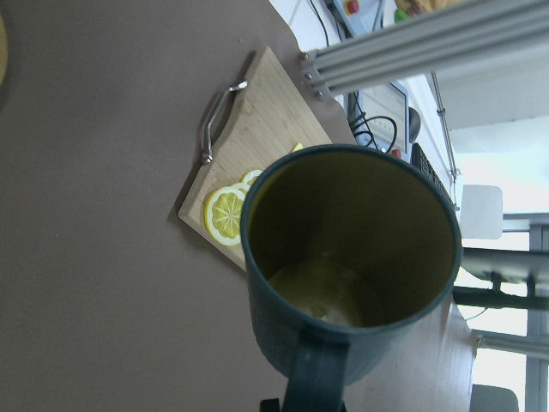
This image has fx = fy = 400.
Report the depth value at the spot at (456,168).
a) 333.5 centimetres b) 1412.1 centimetres c) 686.3 centimetres d) 162.1 centimetres
d)
Report the depth value at the spot at (266,166).
a) 25.9 centimetres b) 46.6 centimetres
b)
Report the depth value at the spot at (443,175).
a) 303.9 centimetres b) 211.7 centimetres c) 147.4 centimetres d) 102.7 centimetres
c)
